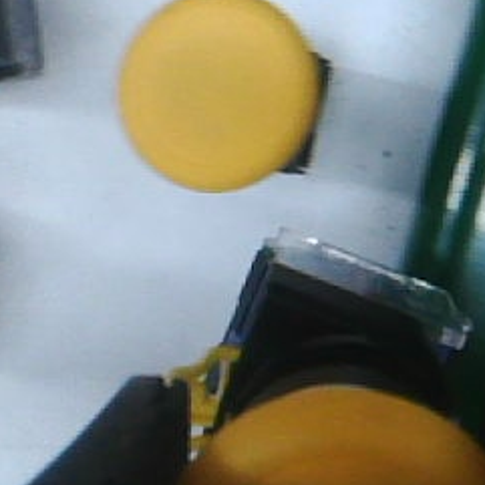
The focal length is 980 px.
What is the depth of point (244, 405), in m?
0.14
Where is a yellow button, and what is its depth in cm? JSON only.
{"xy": [220, 79], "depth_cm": 18.6}
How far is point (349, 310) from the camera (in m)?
0.15
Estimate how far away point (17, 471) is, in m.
0.27
